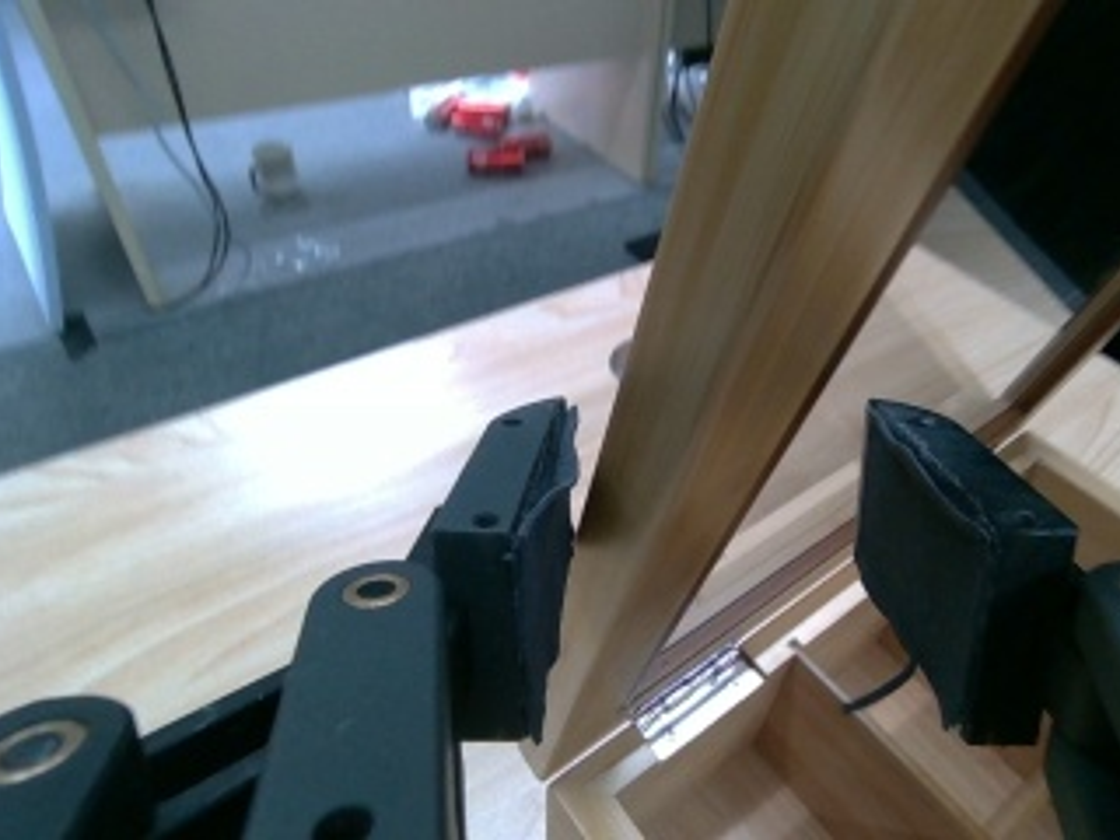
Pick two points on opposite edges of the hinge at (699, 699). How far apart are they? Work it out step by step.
True size ~ 3.5 cm
Endpoints: (647, 736), (747, 666)
Size in pixels = sqrt((747 - 647)**2 + (736 - 666)**2) = 122 px
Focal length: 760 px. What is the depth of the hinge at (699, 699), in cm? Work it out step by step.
Depth = focal length * true size / size in pixels = 760 * 3.5 / 122 = 21.8 cm
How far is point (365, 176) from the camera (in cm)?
188.5
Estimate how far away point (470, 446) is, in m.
0.370
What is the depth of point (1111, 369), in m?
0.464
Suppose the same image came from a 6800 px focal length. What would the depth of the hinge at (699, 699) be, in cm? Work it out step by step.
Depth = focal length * true size / size in pixels = 6800 * 3.5 / 122 = 195.1 cm
